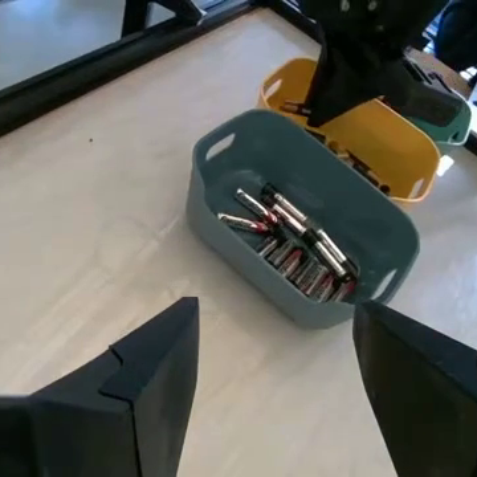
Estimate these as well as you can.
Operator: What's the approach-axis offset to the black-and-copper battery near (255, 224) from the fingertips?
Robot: approximately 209 mm
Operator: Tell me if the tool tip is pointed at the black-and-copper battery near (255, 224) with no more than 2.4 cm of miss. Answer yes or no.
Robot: no
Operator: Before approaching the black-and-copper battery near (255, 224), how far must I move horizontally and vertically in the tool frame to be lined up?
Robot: 11 mm right, 41 mm down
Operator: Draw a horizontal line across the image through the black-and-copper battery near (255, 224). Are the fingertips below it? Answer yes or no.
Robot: yes
